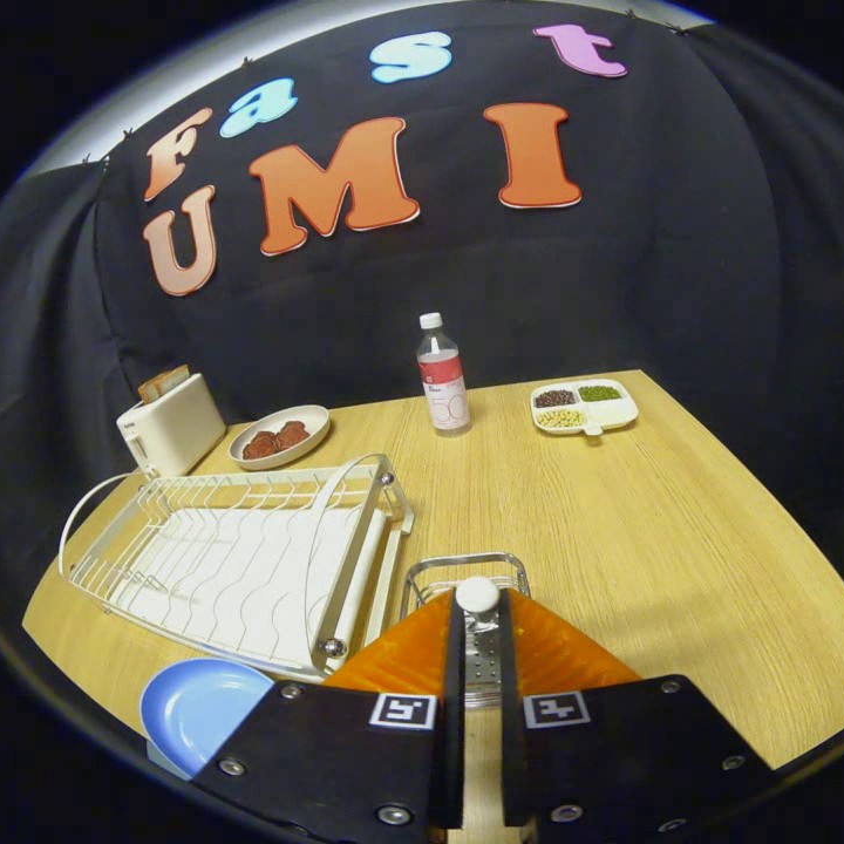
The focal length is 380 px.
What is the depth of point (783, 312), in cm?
56.9
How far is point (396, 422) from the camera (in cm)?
61.2
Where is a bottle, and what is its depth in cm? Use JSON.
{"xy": [437, 355], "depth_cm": 48.9}
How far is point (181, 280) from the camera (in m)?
0.631
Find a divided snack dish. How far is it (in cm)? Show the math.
Position in the image: (599, 414)
Opposite edges: (529, 407), (635, 407)
Apparent size = 635 - 529 = 106 px
True size ≈ 15.5 cm
Distance = focal length × true size / apparent size = 380 × 15.5 / 106 = 55.6 cm
